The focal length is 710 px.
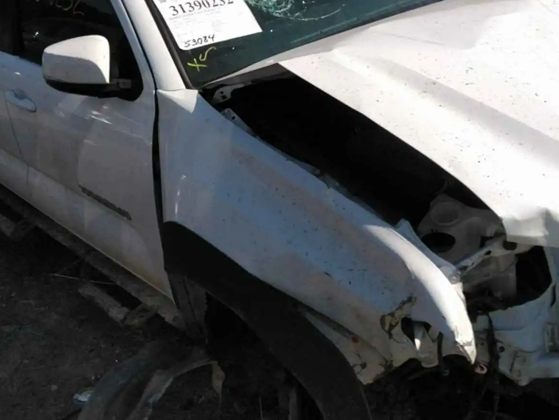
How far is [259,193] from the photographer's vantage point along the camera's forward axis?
2.01 m

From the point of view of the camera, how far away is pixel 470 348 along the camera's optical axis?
166 centimetres

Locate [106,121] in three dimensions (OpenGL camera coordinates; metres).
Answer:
(-0.62, 0.32, -2.55)

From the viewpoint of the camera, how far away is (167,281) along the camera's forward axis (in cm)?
254

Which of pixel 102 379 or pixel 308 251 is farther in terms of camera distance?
pixel 102 379

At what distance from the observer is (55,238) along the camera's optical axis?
11.6ft

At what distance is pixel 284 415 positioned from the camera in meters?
2.29

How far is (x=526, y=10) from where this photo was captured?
8.06 ft

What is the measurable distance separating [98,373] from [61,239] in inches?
26.1

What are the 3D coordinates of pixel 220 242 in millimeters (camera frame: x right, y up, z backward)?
(-173, -93, -2110)

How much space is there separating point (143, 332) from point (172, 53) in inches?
62.7

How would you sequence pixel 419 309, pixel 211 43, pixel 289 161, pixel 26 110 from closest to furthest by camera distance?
1. pixel 419 309
2. pixel 289 161
3. pixel 211 43
4. pixel 26 110

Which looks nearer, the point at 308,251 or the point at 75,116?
the point at 308,251

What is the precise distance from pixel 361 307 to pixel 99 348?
198 cm

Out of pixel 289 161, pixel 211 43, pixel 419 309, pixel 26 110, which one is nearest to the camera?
pixel 419 309

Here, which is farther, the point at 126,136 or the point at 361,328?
the point at 126,136

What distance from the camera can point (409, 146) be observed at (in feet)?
6.08

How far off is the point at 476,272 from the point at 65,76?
1435 millimetres

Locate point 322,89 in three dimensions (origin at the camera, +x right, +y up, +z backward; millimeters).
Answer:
(119, 333, -1949)

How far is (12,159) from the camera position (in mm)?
3427

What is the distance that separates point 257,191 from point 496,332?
0.74m

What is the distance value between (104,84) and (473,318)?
1.38 m

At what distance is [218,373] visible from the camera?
100 inches
